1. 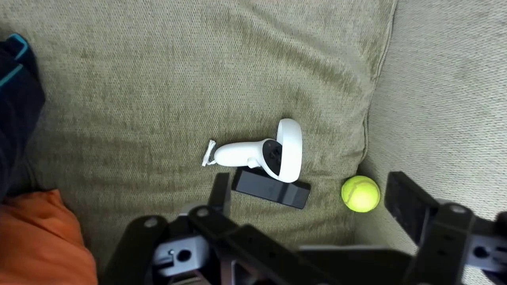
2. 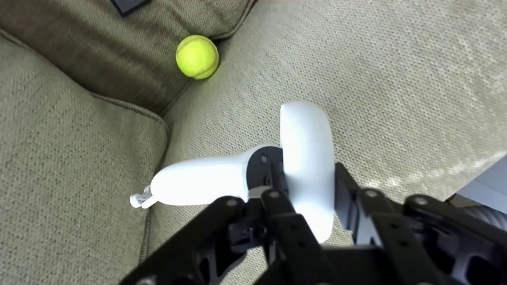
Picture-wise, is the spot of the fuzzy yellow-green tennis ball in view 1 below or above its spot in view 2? below
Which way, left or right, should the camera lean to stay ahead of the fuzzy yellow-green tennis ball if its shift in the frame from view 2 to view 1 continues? right
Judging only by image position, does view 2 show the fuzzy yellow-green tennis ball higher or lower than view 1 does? higher
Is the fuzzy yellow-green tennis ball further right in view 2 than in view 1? no
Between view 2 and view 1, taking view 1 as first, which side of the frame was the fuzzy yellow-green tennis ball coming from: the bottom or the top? the bottom
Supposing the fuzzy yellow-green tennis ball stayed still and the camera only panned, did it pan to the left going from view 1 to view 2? no
